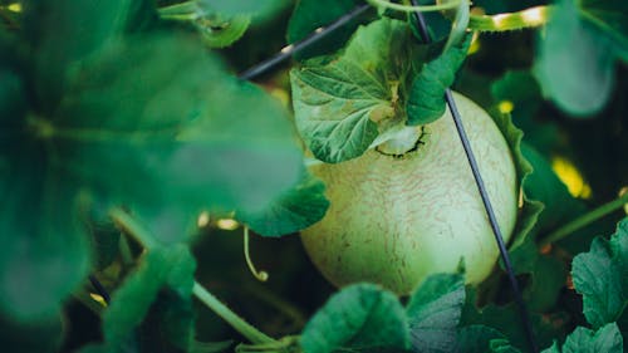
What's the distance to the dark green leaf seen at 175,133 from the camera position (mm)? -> Maybe 594 mm.
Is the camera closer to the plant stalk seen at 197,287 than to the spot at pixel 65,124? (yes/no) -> no
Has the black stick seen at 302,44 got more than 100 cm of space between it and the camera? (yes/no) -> no
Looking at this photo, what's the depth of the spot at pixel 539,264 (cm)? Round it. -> About 96 cm from the camera.
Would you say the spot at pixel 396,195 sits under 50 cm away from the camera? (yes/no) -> no
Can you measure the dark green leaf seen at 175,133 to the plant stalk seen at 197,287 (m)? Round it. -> It's about 0.22 m.
